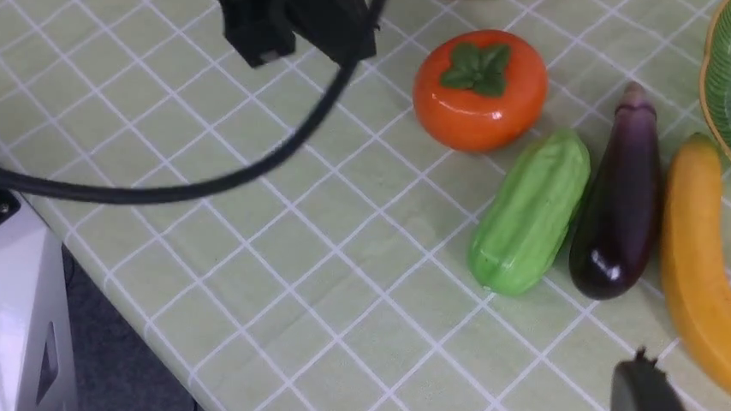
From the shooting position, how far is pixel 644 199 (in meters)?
0.459

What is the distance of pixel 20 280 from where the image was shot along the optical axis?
0.549 meters

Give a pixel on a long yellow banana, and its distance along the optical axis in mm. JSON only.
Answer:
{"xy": [694, 250], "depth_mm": 438}

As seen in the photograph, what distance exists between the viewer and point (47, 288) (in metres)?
0.560

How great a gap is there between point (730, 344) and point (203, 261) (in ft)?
1.069

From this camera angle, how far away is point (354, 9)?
0.353m

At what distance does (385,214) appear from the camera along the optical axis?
518 millimetres

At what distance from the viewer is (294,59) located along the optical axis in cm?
60.0

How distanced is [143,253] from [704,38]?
0.423 metres

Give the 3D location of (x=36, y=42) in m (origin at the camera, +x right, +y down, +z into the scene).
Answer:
(-0.267, -0.132, 0.650)

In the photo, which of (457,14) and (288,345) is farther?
(457,14)

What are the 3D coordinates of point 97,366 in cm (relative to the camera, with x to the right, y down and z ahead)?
(-45.6, 27.4, 133.6)

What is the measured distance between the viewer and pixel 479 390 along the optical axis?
449 millimetres

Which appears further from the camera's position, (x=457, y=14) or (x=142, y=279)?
(x=457, y=14)

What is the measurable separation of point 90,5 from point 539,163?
16.20 inches

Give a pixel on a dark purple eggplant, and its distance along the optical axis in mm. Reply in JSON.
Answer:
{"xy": [621, 199], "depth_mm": 458}

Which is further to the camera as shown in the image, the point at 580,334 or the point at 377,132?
the point at 377,132

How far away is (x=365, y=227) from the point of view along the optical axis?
1.693ft

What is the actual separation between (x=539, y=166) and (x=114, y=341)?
3.492ft
